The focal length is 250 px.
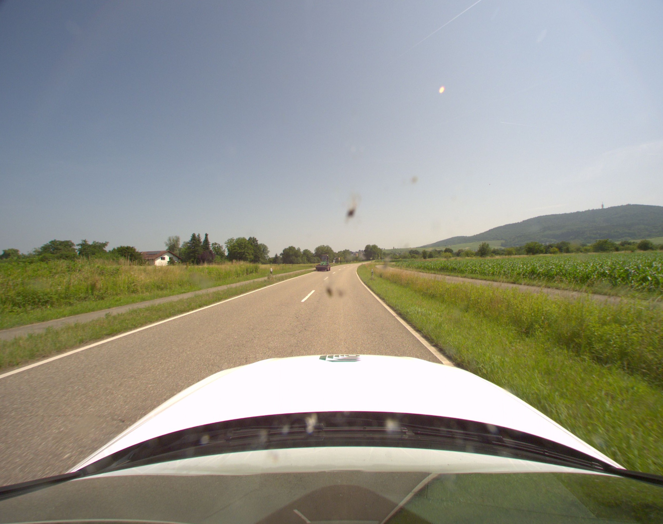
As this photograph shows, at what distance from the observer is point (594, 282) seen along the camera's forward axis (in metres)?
10.9

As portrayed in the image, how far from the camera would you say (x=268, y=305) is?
29.9 ft

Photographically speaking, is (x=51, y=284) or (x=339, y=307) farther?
(x=51, y=284)

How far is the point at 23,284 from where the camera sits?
28.9ft

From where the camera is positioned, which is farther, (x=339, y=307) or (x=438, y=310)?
(x=339, y=307)

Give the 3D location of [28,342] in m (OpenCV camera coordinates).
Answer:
(-5.88, 1.54, 4.74)

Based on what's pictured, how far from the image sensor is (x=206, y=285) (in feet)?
60.0

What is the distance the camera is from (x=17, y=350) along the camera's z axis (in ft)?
13.6

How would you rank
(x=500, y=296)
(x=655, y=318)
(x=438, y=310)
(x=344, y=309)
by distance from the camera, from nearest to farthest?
(x=655, y=318)
(x=500, y=296)
(x=438, y=310)
(x=344, y=309)

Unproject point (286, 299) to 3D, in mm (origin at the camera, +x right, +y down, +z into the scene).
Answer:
(-2073, 1619, 10410)

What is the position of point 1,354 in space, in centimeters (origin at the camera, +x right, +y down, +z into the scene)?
(-526, 145, 389)

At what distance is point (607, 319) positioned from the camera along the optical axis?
3833mm

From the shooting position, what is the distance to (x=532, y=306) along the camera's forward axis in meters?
5.12

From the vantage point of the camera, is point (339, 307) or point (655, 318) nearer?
point (655, 318)

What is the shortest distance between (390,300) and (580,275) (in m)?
9.70

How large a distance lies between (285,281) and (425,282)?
11849 millimetres

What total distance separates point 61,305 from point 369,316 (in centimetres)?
1186

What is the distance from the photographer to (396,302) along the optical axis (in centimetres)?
846

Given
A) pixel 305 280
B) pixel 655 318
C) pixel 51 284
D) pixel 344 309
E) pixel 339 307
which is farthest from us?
pixel 305 280

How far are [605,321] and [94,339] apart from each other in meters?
9.04

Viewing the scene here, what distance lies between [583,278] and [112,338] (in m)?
17.1

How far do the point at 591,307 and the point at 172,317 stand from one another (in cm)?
951

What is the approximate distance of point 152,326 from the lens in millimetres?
5989
